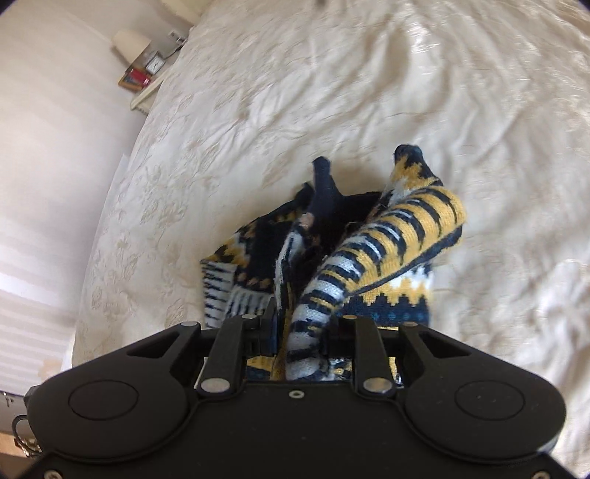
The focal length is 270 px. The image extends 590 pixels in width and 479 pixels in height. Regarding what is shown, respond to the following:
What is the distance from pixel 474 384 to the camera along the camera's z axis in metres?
0.05

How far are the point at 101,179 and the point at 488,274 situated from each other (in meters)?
1.63

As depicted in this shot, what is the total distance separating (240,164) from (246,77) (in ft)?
0.84

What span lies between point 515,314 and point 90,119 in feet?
5.97

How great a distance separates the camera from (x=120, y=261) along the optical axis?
489 mm

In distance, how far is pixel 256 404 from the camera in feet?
0.17

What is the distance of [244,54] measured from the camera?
55.6 cm

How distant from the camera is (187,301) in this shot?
14.49 inches

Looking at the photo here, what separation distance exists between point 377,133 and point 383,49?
0.18 metres

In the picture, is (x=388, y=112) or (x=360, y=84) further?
(x=360, y=84)

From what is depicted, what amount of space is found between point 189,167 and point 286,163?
23.1 centimetres

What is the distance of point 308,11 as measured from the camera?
0.50m

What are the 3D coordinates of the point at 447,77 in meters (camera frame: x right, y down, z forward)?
(0.187, -0.209, 0.263)

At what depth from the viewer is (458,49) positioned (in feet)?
0.86

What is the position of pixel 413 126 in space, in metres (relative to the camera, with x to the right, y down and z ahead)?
(0.129, -0.130, 0.270)

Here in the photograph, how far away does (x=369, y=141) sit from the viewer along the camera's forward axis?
0.971 feet

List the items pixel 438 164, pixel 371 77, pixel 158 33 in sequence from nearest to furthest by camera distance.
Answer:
1. pixel 438 164
2. pixel 371 77
3. pixel 158 33

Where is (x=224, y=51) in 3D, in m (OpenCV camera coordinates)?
(-0.213, -0.549, 0.629)

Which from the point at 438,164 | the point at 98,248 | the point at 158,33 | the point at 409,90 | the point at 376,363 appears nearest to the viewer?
the point at 376,363

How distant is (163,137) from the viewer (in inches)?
23.20

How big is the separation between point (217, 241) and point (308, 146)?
17.8 centimetres

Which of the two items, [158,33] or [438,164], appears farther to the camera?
[158,33]

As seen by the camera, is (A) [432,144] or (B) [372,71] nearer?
(A) [432,144]
